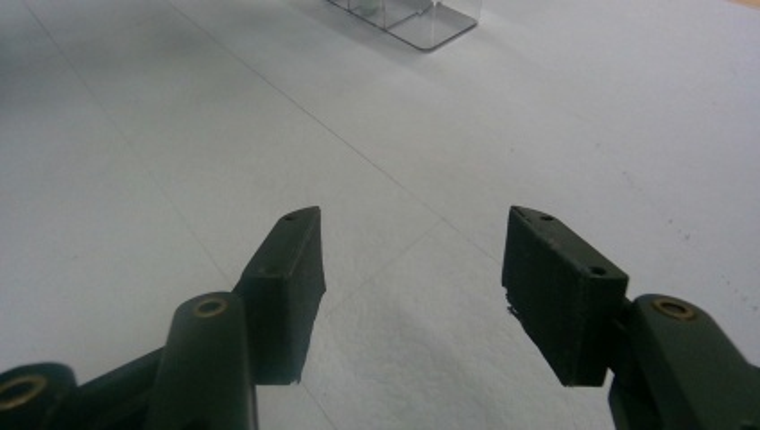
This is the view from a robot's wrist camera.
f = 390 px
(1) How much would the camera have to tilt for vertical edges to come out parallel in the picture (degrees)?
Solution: 54 deg
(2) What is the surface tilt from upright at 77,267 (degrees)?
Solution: 90 deg
